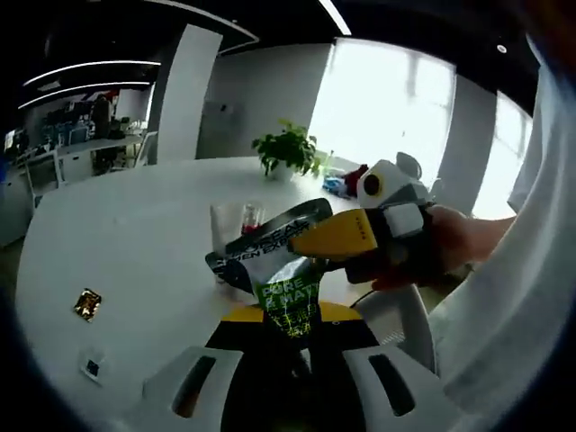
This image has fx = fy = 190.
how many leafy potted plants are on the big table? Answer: There is one potted plant on the table.
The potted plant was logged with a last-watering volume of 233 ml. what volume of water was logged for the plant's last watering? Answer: The logged volume was 233 ml.
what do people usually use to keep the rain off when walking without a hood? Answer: An umbrella
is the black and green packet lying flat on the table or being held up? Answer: Held up
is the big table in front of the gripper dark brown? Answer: No, it's white.
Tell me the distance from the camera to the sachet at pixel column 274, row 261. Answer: 3.8 inches.
